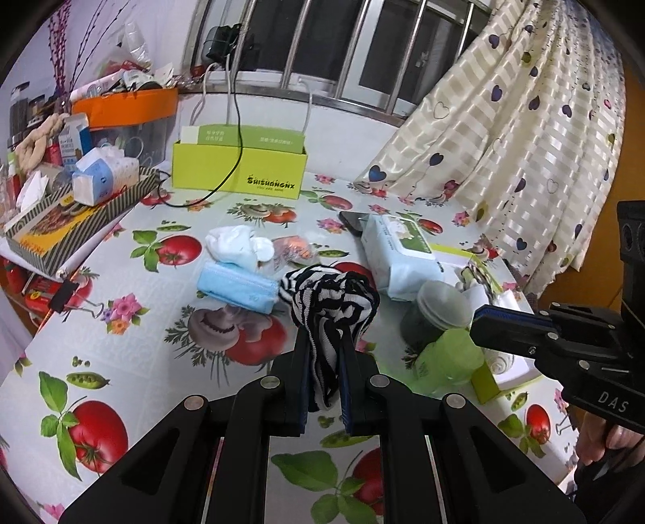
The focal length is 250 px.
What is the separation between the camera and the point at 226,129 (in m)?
0.38

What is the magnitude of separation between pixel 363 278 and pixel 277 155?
1.239 feet

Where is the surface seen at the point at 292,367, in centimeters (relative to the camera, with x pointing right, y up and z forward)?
(-1.1, -3.6, 8.7)

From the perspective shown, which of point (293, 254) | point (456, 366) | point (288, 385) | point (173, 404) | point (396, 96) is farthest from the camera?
point (396, 96)

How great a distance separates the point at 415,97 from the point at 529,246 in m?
0.67

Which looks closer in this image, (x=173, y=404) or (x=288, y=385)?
(x=288, y=385)

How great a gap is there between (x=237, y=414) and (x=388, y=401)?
0.151 ft

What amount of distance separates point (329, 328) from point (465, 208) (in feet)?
2.54

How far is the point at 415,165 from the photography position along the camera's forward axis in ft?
1.89

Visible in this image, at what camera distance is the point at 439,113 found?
1.638 ft

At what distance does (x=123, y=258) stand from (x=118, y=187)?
0.718ft

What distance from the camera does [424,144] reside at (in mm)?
546

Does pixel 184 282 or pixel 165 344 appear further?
pixel 184 282

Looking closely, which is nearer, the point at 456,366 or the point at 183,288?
the point at 456,366

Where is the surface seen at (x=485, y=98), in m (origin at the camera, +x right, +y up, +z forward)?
(0.410, 0.428, 0.398)

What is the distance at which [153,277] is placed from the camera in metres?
0.25

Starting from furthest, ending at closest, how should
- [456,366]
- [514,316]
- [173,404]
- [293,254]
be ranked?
[293,254] > [456,366] > [173,404] > [514,316]

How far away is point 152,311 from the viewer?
0.21 m

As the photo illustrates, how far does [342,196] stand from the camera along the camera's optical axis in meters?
0.57

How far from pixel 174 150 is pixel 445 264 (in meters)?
0.56

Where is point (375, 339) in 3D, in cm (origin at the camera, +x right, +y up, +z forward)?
(6.0, -7.5, 26.1)

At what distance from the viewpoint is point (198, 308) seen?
23.5cm

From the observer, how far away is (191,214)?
36.1 cm
